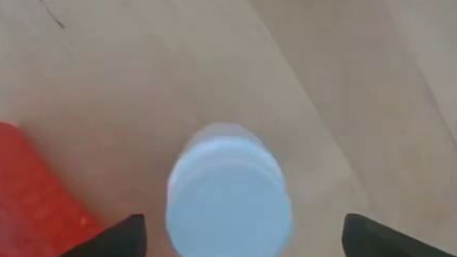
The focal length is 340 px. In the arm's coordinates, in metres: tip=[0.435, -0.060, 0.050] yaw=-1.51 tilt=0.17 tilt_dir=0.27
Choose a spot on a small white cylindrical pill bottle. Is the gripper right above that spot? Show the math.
Small white cylindrical pill bottle: at (226, 199)
Going straight down, the gripper lands at: (244, 231)
Offset right in the picture: about -0.005 m
Offset up in the picture: about 0.013 m
Picture right, in the arm's axes = (cos(yaw), sin(yaw)) = (cos(-1.51), sin(-1.51)) = (0.061, -0.998)
Picture up, in the arm's axes = (-sin(yaw), cos(yaw)) = (0.998, 0.061)
Move = offset right * picture right + offset up * picture up = -0.005 * (0.061, -0.998) + 0.013 * (0.998, 0.061) = (0.013, 0.006) m
Goal = tip + move = (0.435, -0.060) + (0.013, 0.006) = (0.448, -0.054) m
Length of the move = sqrt(0.013^2 + 0.006^2) = 0.014 m
Lined up (within 0.02 m)? 0.014 < 0.02, so yes
